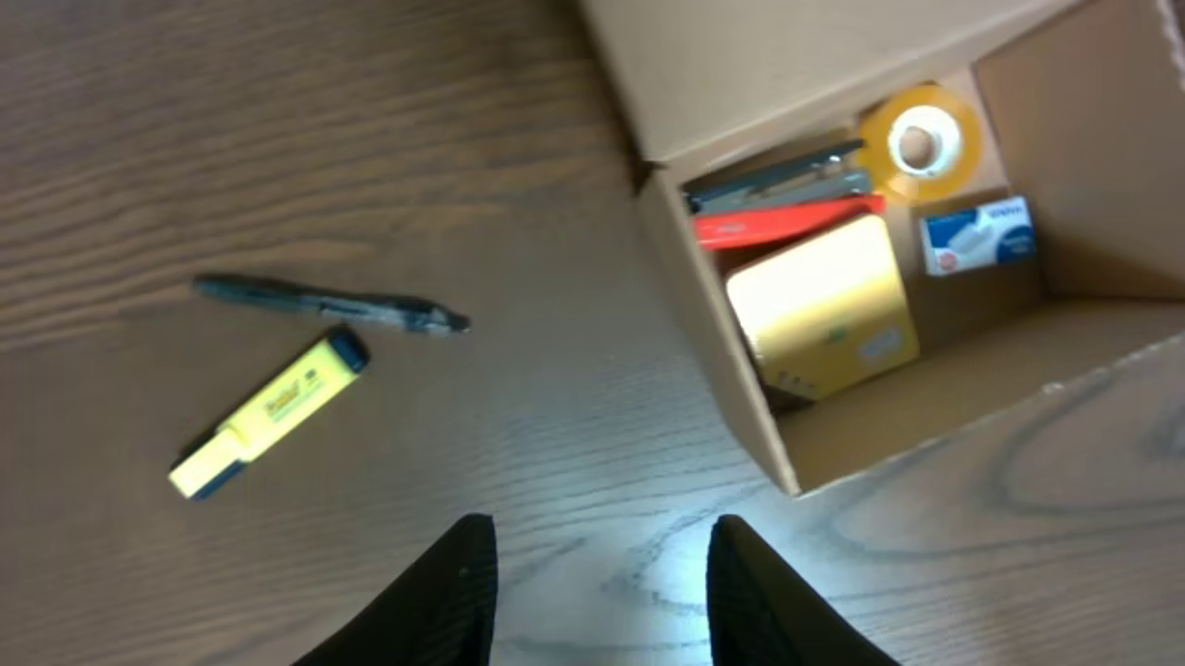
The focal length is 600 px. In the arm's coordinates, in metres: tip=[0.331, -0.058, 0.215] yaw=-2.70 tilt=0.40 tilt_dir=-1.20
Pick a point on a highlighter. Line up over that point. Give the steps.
Highlighter: at (326, 369)
Going straight down, the gripper lands at: (581, 371)
Offset right in the image ≈ -0.130 m
Offset up in the image ≈ 0.002 m
Image right, in the arm's axes = (cos(yaw), sin(yaw)) = (cos(-2.70), sin(-2.70)) = (-0.904, -0.427)
Image up, in the arm's axes = (-sin(yaw), cos(yaw)) = (0.427, -0.904)
Move = offset right · image right + offset up · image up = -0.130 · (-0.904, -0.427) + 0.002 · (0.427, -0.904) = (0.118, 0.054) m
Goal = tip + move = (0.331, -0.058) + (0.118, 0.054) = (0.449, -0.004) m
Distance to move = √(0.118² + 0.054²) = 0.130 m
Lined up to begin with (within 0.02 m)? 0.130 ≥ 0.02, so no
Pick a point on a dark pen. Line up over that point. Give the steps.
Dark pen: at (410, 313)
Going straight down, the gripper lands at: (581, 371)
Offset right in the image ≈ -0.089 m
Offset up in the image ≈ 0.030 m
Image right, in the arm's axes = (cos(yaw), sin(yaw)) = (cos(-2.70), sin(-2.70)) = (-0.904, -0.427)
Image up, in the arm's axes = (-sin(yaw), cos(yaw)) = (0.427, -0.904)
Move = offset right · image right + offset up · image up = -0.089 · (-0.904, -0.427) + 0.030 · (0.427, -0.904) = (0.093, 0.011) m
Goal = tip + move = (0.331, -0.058) + (0.093, 0.011) = (0.424, -0.047) m
Distance to move = √(0.093² + 0.011²) = 0.094 m
Lined up to begin with (within 0.02 m)? 0.094 ≥ 0.02, so no
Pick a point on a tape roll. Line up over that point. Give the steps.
Tape roll: at (919, 176)
Going straight down, the gripper lands at: (581, 371)
Offset right in the image ≈ 0.166 m
Offset up in the image ≈ 0.102 m
Image right, in the arm's axes = (cos(yaw), sin(yaw)) = (cos(-2.70), sin(-2.70)) = (-0.904, -0.427)
Image up, in the arm's axes = (-sin(yaw), cos(yaw)) = (0.427, -0.904)
Move = offset right · image right + offset up · image up = 0.166 · (-0.904, -0.427) + 0.102 · (0.427, -0.904) = (-0.107, -0.163) m
Goal = tip + move = (0.331, -0.058) + (-0.107, -0.163) = (0.224, -0.221) m
Distance to move = √((-0.107)² + (-0.163)²) = 0.195 m
Lined up to begin with (within 0.02 m)? 0.195 ≥ 0.02, so no
